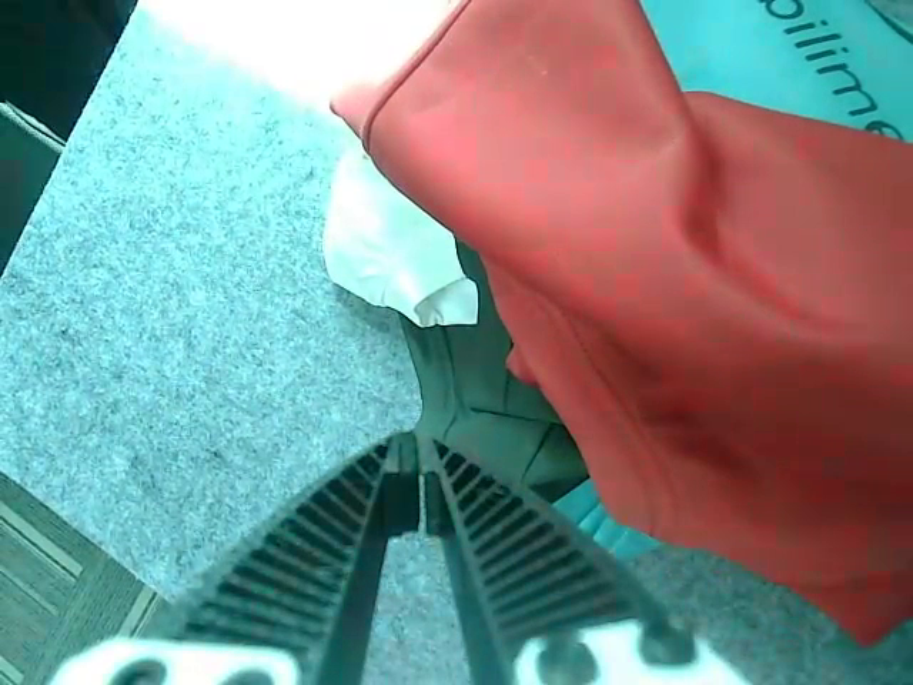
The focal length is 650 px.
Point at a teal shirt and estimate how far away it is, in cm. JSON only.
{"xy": [799, 59], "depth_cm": 19.7}
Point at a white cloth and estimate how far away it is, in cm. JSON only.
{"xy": [387, 250], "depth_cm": 24.9}
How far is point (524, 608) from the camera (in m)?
0.085
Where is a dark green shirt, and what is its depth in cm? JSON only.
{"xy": [478, 387], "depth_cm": 25.4}
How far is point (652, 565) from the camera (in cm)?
25.8
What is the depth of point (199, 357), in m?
0.302
